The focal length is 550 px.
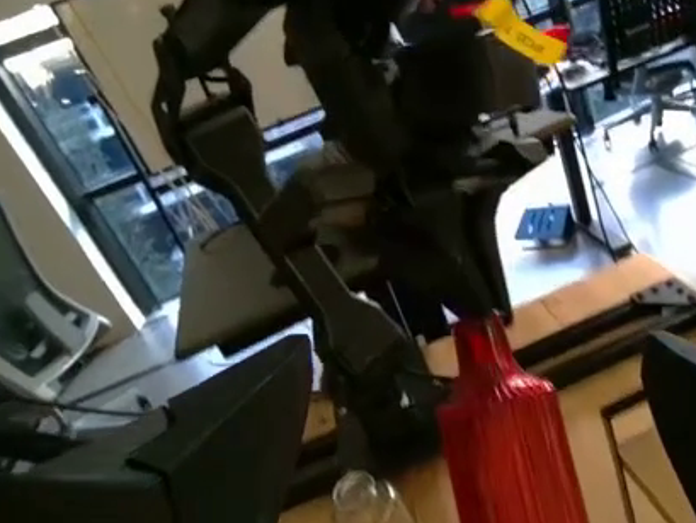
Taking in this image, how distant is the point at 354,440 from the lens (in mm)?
624

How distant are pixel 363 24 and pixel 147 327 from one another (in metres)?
3.459

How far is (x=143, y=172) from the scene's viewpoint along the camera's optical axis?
3497 mm

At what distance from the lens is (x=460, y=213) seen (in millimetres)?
279

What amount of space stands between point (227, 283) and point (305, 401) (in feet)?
3.299

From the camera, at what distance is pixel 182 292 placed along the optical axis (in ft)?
3.750

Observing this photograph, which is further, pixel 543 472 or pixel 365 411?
pixel 365 411

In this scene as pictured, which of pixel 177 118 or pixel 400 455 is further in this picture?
pixel 400 455

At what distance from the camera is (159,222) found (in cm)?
364.7

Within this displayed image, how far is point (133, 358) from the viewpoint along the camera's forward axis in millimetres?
3157

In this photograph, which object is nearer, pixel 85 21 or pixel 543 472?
pixel 543 472

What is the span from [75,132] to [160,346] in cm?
142.6

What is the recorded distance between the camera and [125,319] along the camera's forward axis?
360.8 centimetres

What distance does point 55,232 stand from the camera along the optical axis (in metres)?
3.447

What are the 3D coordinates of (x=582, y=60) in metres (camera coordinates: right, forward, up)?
(0.962, 2.138, 0.824)

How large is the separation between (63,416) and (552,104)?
7.888 ft

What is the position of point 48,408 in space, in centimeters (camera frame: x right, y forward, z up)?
(-115.8, 234.1, -57.5)

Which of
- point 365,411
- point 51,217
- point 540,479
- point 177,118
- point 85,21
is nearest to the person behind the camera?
point 540,479

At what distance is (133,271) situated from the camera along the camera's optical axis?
3.713 metres

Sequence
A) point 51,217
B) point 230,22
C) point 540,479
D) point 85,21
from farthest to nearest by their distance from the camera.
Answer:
point 51,217, point 85,21, point 230,22, point 540,479

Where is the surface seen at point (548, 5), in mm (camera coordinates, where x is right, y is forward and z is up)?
(1245, 3260, 1585)

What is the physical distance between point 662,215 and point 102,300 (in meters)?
3.183

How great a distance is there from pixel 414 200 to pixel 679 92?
12.233ft
